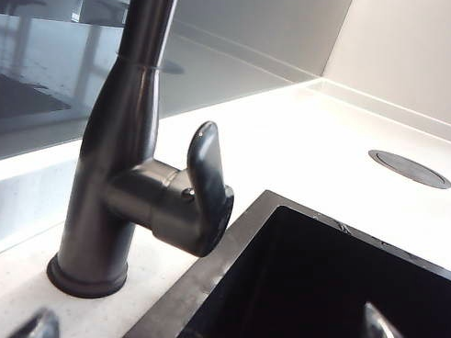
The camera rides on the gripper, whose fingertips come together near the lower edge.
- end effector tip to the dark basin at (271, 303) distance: 0.41 m.
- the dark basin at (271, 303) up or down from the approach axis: Down.
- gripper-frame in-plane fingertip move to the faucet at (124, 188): Left 0.06 m, down 0.05 m.
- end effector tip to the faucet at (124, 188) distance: 0.15 m.
